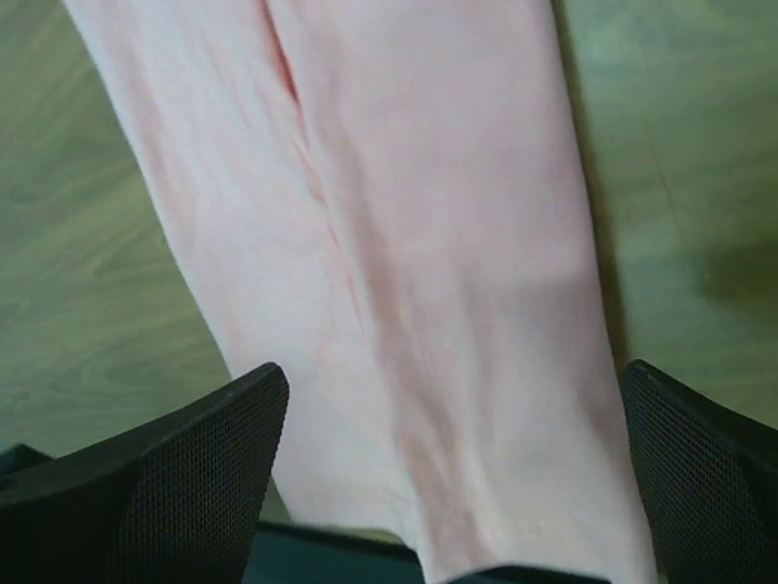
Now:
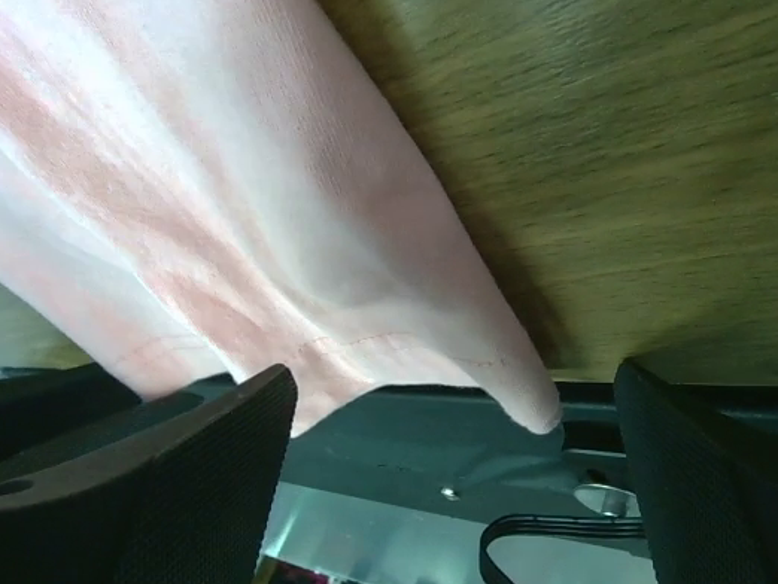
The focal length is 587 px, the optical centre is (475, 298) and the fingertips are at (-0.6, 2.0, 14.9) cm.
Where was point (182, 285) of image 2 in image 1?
[413, 445]
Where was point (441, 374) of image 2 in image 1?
[569, 557]
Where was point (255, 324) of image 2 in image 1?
[444, 485]
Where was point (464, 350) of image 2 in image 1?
[600, 529]
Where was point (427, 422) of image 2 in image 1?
out of view
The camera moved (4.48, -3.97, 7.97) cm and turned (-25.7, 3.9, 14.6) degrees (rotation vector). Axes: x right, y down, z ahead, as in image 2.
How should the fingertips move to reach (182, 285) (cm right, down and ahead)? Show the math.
Match in image 1: (413, 445)
Lens distortion: small
With the camera's turn undone = (413, 445) rotated by (25.7, -3.9, -14.6) degrees = (378, 196)
Disparity in x = 378 − 182 = 196 px
Pixels from centre = 378 − 475 = -97 px
Depth = (focal length × move right − pixels from centre × move ahead) / disparity = (587 × 4.48 − (-97) × 7.97) / 196 = (2629.76 − (-773.09)) / 196 = 3402.85 / 196 = 17.4 cm
Right of the camera = (x − centre x) × depth / focal length = (182 − 475) × 17.4 / 587 = -8.7 cm
Down from the camera = (y − centre y) × depth / focal length = (285 − 298) × 17.4 / 587 = -0.4 cm
From the fingertips = (right, down, depth) − fingertips = (-8.7, -0.4, 17.4) − (-0.6, 2.0, 14.9) = (-8.1, -2.4, 2.5) cm
Between the fingers? no
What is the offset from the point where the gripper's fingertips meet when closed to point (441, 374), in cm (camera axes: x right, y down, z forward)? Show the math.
Match in image 1: (569, 557)
Lens distortion: small
With the camera's turn undone = (569, 557) rotated by (25.7, -3.9, -14.6) degrees = (547, 256)
Disparity in y = 256 − 374 = -118 px
Pixels from centre = 256 − 298 = -42 px
Depth = (focal length × move down − pixels from centre × move ahead) / disparity = (587 × (-3.97) − (-42) × 7.97) / (-118) = (-2330.39 − (-334.74)) / (-118) = -1995.65 / (-118) = 16.9 cm
Right of the camera = (x − centre x) × depth / focal length = (441 − 475) × 16.9 / 587 = -1.0 cm
Down from the camera = (y − centre y) × depth / focal length = (374 − 298) × 16.9 / 587 = 2.2 cm
From the fingertips = (right, down, depth) − fingertips = (-1.0, 2.2, 16.9) − (-0.6, 2.0, 14.9) = (-0.4, 0.2, 2.0) cm
Between the fingers? maybe
